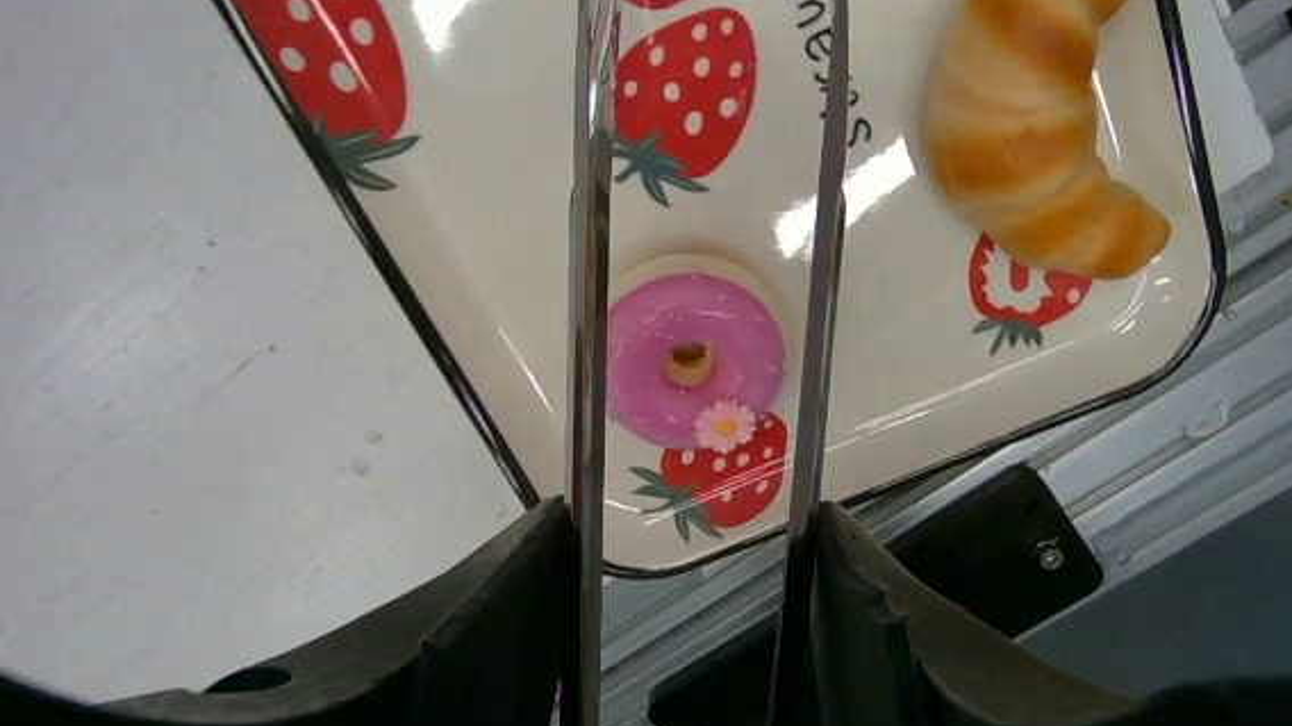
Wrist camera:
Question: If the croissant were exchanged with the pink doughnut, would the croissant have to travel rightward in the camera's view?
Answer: no

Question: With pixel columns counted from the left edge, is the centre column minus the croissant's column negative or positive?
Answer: negative

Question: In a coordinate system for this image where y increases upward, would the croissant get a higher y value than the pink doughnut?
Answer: yes

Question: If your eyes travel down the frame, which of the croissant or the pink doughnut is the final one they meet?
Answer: the pink doughnut

